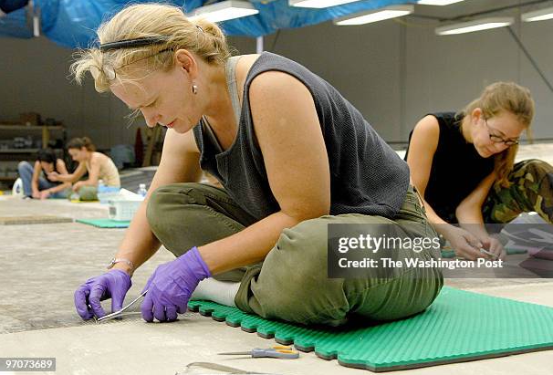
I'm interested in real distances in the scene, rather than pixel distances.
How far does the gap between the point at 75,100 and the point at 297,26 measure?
7158 mm

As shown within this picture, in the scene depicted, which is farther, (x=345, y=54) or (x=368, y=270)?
(x=345, y=54)

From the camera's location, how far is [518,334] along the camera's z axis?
147 cm

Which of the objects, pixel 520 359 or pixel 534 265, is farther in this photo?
pixel 534 265

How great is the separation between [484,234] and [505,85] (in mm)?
596

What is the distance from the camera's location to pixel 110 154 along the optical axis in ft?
39.4

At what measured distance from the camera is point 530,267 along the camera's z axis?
2.57 m

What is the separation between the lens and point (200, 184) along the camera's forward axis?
1824 millimetres

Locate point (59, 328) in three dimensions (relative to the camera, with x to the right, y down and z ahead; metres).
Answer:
(-0.50, 0.33, 1.59)

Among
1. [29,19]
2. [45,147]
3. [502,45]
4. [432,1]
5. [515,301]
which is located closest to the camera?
[515,301]

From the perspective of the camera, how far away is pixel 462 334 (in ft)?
4.82

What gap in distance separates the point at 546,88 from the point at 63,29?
584 centimetres

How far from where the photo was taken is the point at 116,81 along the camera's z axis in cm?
145

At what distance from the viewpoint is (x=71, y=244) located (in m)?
3.47

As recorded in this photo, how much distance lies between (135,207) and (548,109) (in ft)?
19.1

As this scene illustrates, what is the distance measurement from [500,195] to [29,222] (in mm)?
3181

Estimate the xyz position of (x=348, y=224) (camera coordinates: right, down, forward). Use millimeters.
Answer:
(148, 77, 1425)

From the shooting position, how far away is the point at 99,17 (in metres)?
5.32

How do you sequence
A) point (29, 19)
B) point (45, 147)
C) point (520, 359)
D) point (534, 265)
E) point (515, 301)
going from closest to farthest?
1. point (520, 359)
2. point (515, 301)
3. point (534, 265)
4. point (29, 19)
5. point (45, 147)

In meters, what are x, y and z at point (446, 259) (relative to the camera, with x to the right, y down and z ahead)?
(0.65, 0.28, 2.65)

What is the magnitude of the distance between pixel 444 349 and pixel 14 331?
972mm

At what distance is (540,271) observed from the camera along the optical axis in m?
2.48
